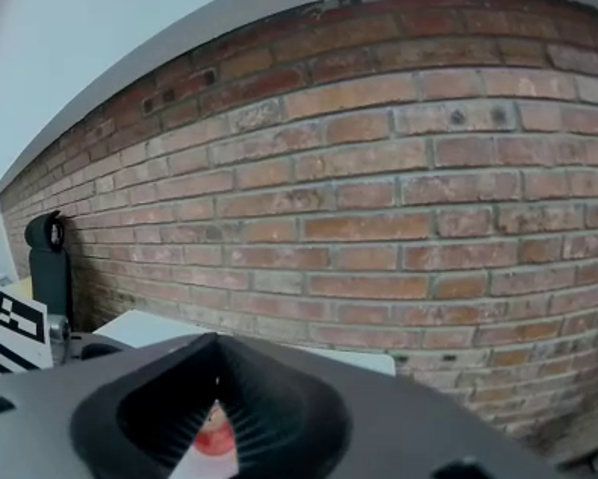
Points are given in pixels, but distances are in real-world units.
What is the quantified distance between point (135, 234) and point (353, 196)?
57.7 centimetres

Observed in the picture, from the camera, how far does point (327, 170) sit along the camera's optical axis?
1.334ft

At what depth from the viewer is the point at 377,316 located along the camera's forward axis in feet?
1.508

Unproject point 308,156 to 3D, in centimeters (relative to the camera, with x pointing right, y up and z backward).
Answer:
(2.0, 14.8, -40.6)

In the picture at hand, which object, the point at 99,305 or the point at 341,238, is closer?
the point at 341,238

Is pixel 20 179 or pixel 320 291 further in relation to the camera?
pixel 20 179

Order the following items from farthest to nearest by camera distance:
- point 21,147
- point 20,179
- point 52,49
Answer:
point 20,179
point 21,147
point 52,49

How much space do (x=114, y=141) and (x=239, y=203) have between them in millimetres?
439

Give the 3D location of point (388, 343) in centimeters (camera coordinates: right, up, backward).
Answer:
(19.2, -21.2, -46.9)

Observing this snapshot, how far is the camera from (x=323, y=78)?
1.180 feet

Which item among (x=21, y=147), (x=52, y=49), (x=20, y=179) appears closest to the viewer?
(x=52, y=49)

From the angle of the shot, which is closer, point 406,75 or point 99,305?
point 406,75

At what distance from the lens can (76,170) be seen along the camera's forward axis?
53.1cm

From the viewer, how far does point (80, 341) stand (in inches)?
6.49

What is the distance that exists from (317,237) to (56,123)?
789 mm

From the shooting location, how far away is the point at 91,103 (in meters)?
0.373

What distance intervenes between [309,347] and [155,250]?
46.9cm

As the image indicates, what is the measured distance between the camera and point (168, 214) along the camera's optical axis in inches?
19.63

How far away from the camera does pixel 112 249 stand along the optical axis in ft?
1.910

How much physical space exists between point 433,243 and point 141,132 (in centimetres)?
68.6

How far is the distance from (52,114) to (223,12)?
21.67 inches

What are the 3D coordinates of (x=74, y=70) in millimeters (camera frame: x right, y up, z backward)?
(-488, 403, -280)

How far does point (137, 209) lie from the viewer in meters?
0.518
